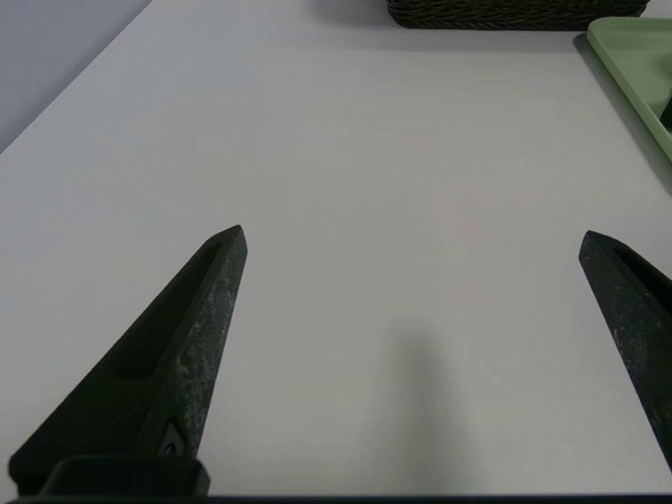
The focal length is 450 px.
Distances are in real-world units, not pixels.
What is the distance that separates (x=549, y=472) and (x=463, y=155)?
0.623 ft

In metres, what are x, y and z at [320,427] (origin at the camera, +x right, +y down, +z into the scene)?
(-0.006, 0.066, 0.170)

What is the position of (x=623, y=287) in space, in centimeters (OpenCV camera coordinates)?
(6.4, 0.8, 9.5)

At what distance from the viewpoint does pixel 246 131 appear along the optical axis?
0.31 m

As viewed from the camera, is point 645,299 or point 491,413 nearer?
point 645,299

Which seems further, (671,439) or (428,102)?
(428,102)

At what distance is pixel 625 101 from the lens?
0.32 m

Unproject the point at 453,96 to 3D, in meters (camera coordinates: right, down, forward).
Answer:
(0.088, -0.115, 0.330)

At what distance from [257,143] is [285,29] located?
189mm

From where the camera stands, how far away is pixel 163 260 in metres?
0.23

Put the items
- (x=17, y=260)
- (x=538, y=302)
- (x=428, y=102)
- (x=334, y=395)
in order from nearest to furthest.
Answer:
(x=334, y=395), (x=538, y=302), (x=17, y=260), (x=428, y=102)

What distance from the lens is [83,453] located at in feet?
0.21

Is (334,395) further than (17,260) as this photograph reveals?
No

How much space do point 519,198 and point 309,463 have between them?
180 mm

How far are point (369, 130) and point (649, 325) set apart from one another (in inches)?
9.56

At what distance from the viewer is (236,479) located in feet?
0.52

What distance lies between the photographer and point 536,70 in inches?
13.91

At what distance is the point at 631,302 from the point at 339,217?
170 mm

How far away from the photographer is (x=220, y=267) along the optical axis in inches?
4.16

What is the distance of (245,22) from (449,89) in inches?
8.81

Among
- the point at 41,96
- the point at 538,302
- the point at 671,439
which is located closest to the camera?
the point at 671,439

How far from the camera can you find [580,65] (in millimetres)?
358

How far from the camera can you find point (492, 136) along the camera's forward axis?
293 mm
